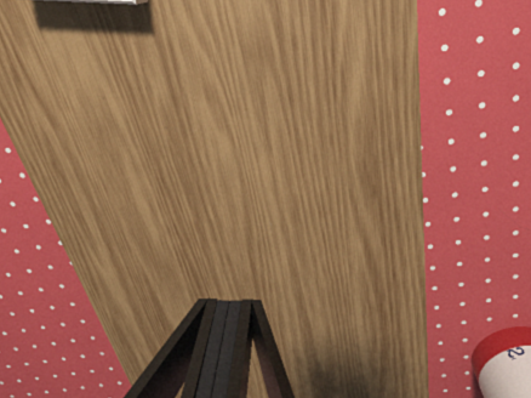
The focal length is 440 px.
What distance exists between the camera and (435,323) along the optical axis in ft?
0.84

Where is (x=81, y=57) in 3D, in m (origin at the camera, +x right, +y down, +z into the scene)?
(-0.084, -0.065, 0.204)

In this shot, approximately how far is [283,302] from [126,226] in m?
0.10

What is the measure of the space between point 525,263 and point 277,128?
0.15 meters

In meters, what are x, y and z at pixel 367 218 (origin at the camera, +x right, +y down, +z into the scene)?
(0.054, 0.010, 0.228)

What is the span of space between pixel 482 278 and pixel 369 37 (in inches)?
5.80

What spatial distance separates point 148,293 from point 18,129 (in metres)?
0.12

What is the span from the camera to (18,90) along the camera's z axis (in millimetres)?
214

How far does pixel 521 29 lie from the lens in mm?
180

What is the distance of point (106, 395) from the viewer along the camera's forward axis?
316 mm

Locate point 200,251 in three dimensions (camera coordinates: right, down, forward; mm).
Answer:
(-37, 30, 248)

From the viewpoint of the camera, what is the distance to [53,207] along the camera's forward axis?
24.4 centimetres

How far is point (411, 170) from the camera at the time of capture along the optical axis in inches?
8.40

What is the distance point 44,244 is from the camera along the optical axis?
25.7 cm

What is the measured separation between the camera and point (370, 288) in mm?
249

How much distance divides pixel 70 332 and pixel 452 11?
286 millimetres

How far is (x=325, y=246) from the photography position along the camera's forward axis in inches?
9.39
